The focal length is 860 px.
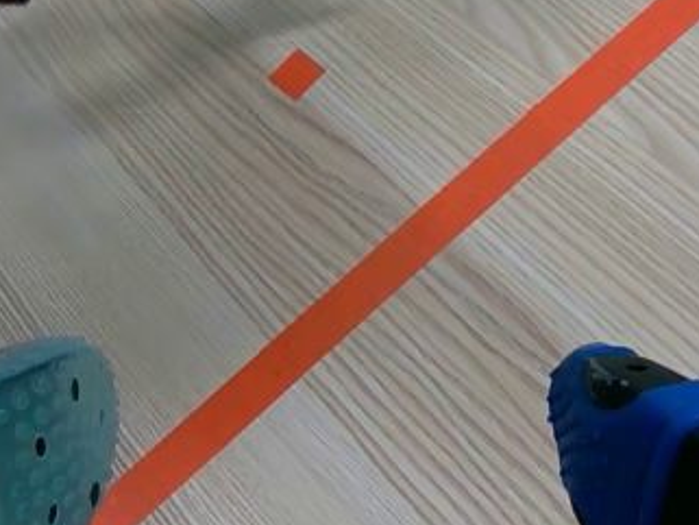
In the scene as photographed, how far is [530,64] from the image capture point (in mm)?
358

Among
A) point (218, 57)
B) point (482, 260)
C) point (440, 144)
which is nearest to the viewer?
point (482, 260)

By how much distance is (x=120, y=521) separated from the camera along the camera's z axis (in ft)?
1.052

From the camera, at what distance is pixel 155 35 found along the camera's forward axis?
425 mm

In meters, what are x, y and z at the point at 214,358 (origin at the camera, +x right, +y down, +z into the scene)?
(-0.053, 0.038, 0.340)

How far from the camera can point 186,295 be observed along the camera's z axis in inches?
14.02

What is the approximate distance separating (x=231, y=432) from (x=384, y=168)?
12.3 cm

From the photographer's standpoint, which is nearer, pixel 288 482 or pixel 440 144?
pixel 288 482

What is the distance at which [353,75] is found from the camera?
381mm

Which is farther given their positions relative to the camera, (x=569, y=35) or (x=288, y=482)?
(x=569, y=35)

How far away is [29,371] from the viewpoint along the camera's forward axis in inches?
4.39

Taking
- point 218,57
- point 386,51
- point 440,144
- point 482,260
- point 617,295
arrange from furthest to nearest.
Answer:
1. point 218,57
2. point 386,51
3. point 440,144
4. point 482,260
5. point 617,295

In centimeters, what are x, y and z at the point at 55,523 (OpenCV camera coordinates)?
(-4.1, 3.7, 12.0)

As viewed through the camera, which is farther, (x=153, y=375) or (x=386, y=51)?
(x=386, y=51)

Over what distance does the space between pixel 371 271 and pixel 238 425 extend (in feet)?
0.258

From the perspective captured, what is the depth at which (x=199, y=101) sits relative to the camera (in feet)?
1.311

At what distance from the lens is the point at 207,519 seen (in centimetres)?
31.1

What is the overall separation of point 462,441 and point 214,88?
0.662 ft

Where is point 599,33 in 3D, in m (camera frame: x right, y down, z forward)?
(0.103, -0.094, 0.354)

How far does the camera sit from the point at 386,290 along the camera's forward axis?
33.1 cm

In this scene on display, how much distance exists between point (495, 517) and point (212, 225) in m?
0.171

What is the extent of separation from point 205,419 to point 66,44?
21.7cm

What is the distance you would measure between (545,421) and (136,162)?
217mm
